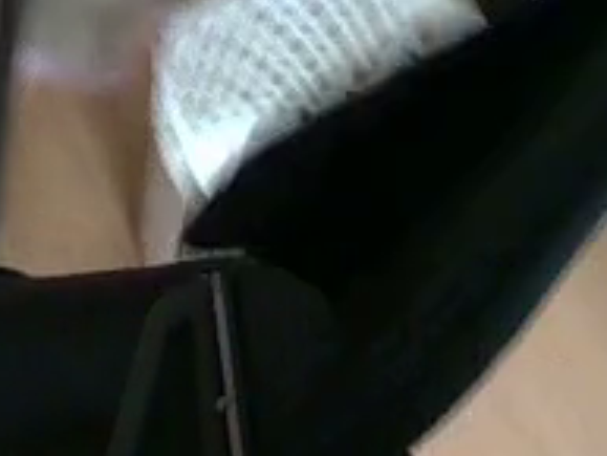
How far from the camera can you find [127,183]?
4.408 ft

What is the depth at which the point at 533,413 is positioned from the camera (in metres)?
1.424

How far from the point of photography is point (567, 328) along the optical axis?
1.504 m

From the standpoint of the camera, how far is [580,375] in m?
1.475

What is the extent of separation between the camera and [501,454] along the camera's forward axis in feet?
4.526

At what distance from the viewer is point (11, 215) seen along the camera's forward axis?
1.268 metres

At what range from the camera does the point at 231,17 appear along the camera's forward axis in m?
1.154

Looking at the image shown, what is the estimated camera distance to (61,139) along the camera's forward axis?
1.339 m
